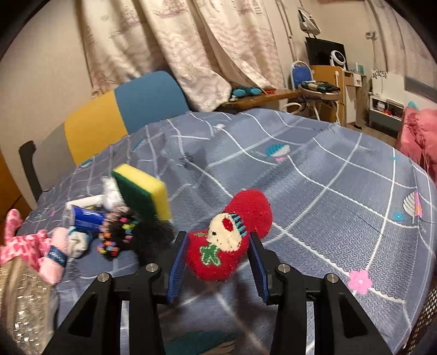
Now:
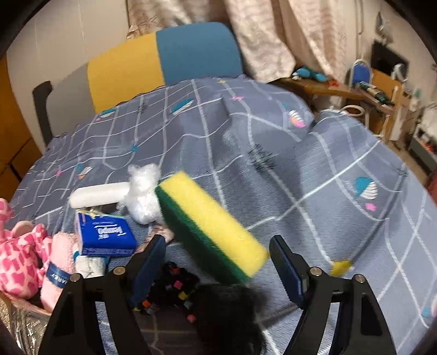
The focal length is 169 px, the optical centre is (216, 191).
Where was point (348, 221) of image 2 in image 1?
[255, 172]
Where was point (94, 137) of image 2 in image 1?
[78, 182]
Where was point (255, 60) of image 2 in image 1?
[196, 95]
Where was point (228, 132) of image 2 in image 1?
[163, 149]
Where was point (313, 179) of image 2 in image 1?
[219, 155]
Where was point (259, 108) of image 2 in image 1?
[190, 129]
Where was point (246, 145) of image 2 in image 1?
[177, 154]
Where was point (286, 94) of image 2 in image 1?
[219, 114]
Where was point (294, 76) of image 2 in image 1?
[231, 98]
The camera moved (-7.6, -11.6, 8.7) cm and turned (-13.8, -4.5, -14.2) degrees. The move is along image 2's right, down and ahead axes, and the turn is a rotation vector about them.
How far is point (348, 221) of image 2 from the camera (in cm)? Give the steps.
Match in image 1: (255, 172)
Lens distortion: too large to triangulate
Estimated depth ≈ 17.2 cm
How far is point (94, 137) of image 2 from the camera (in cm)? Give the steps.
Match in image 1: (78, 182)
Lens distortion: too large to triangulate
Estimated depth ≈ 42.4 cm
